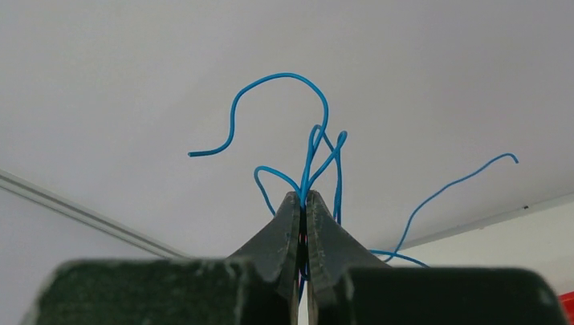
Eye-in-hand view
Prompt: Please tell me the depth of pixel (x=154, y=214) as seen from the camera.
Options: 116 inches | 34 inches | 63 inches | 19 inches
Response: 34 inches

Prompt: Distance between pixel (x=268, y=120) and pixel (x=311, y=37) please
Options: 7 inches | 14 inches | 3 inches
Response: 7 inches

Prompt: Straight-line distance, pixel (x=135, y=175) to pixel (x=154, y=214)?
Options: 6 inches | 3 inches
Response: 6 inches

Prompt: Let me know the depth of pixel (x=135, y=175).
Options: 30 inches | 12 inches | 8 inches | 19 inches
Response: 30 inches

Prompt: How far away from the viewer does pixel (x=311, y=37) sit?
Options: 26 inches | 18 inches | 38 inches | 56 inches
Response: 18 inches

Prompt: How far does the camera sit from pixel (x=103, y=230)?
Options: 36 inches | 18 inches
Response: 36 inches

